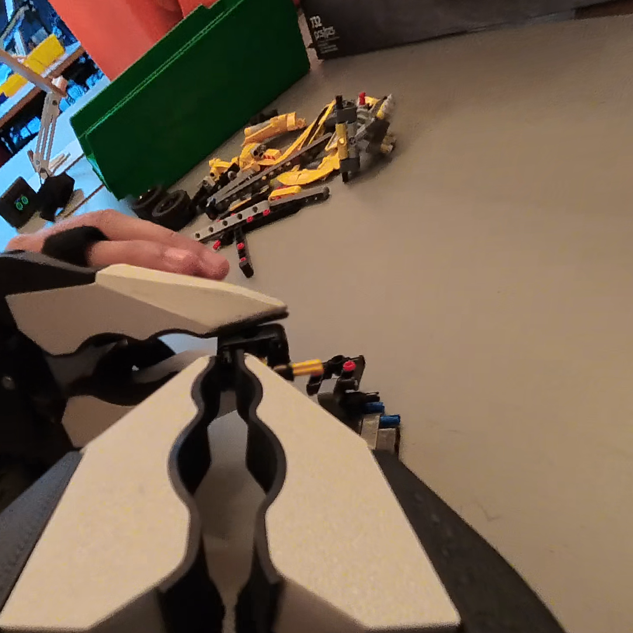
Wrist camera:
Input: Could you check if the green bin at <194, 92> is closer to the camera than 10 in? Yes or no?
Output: no
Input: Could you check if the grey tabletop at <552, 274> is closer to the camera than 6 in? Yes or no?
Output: no
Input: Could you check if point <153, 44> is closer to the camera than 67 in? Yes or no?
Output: yes
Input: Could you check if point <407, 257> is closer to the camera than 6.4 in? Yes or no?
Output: no
